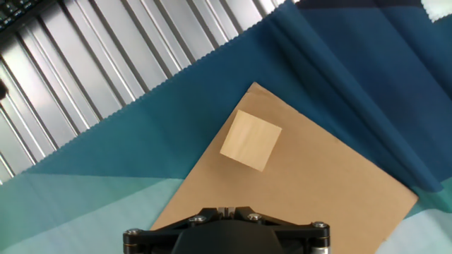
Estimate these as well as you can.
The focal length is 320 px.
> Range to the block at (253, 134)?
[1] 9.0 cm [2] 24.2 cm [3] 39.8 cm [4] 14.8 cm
[3] 39.8 cm
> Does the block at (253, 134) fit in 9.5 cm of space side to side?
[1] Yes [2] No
[1] Yes
